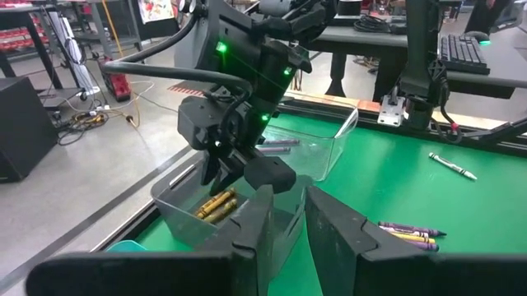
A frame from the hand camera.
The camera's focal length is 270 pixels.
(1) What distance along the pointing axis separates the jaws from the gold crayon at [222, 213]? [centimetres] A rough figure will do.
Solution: ~27 cm
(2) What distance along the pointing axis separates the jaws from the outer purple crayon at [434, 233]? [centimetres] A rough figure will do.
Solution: ~22 cm
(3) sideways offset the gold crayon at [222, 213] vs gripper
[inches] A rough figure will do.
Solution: Left 3 in
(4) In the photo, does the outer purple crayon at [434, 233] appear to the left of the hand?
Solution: No
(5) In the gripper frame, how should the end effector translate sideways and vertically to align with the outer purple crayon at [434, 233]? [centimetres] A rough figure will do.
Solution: Right 23 cm and down 19 cm
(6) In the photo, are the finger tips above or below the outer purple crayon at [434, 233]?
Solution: Above
